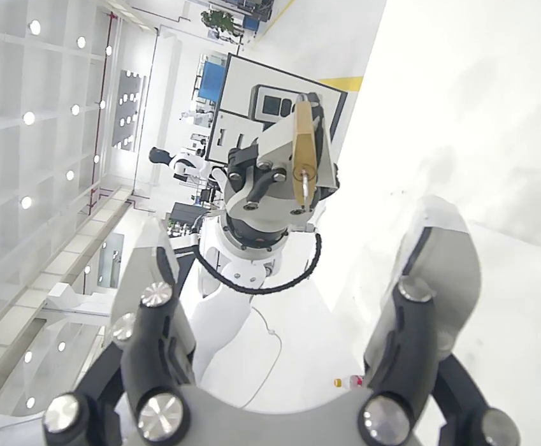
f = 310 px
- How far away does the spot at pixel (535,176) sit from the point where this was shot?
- 239 millimetres
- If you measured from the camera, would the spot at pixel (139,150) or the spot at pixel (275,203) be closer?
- the spot at pixel (275,203)
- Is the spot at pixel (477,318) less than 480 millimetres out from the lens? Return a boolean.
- true
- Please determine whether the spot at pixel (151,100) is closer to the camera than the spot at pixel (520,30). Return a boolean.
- false
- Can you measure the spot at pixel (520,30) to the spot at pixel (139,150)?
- 6588 millimetres
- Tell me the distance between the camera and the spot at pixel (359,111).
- 544 millimetres
